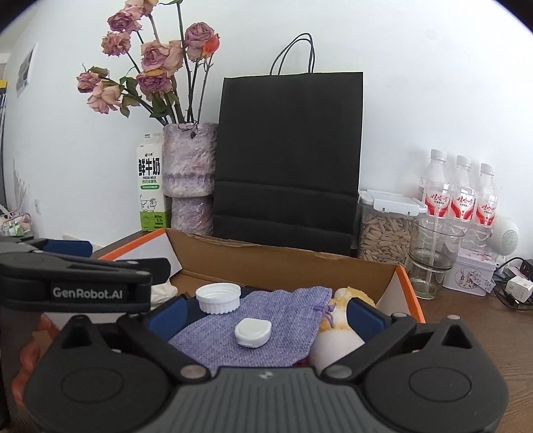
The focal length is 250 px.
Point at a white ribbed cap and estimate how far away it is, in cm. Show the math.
Pixel: (218, 297)
Edge pixels: (197, 300), (240, 297)
Size in the image = √((240 − 197)² + (300 − 297)²) = 43 px
Real size ≈ 3.8 cm
Depth = focal length × real size ÷ size in the image = 250 × 3.8 ÷ 43 = 22.1 cm
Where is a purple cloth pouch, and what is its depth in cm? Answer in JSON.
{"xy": [292, 324], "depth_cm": 18.2}
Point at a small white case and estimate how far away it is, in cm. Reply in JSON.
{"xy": [252, 332], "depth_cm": 17.7}
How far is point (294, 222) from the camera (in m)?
0.417
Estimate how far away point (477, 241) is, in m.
0.363
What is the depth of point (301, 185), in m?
0.394
